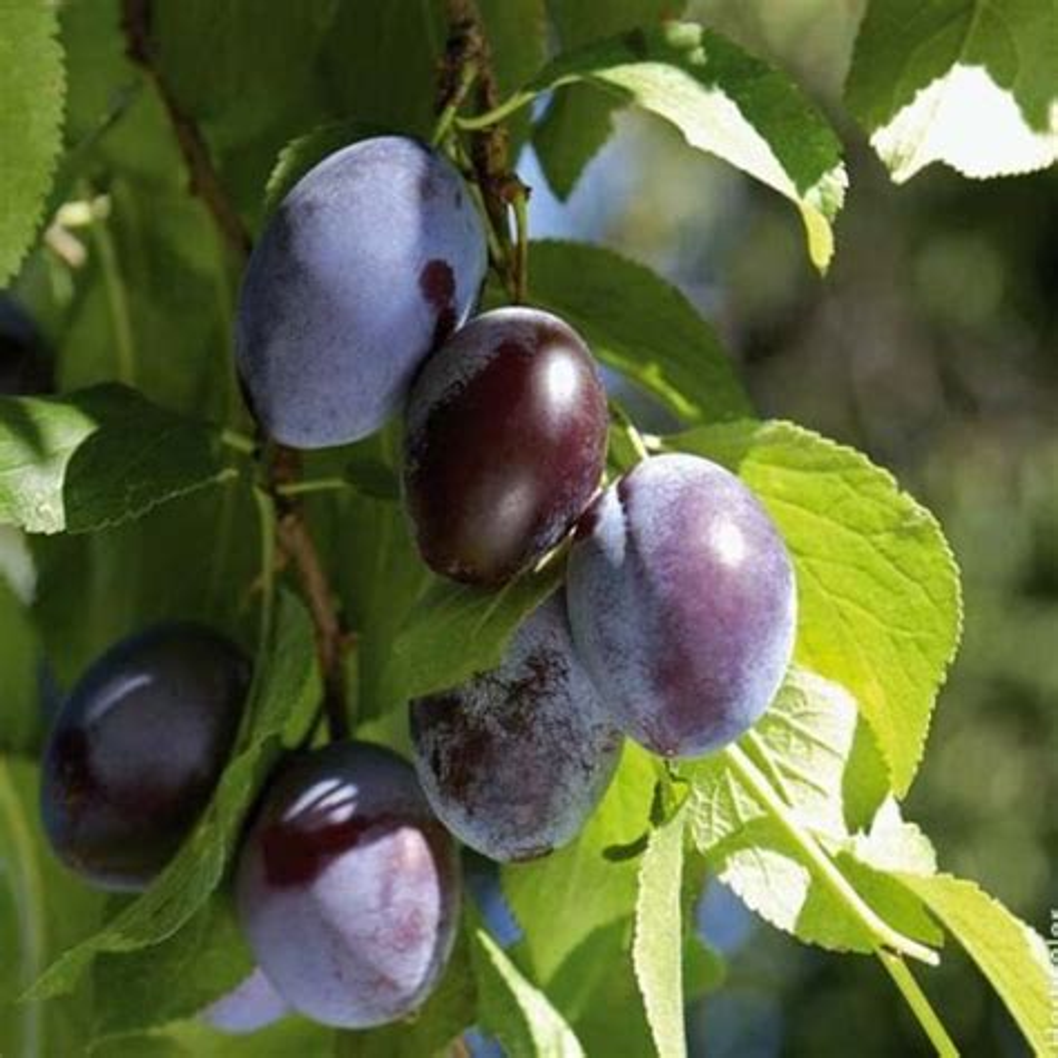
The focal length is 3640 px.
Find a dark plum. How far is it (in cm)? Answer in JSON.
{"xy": [356, 289], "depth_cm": 51.6}
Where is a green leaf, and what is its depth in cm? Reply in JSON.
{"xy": [224, 813], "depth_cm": 55.2}
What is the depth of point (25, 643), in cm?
68.4
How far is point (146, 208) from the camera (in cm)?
69.1
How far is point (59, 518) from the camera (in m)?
0.54
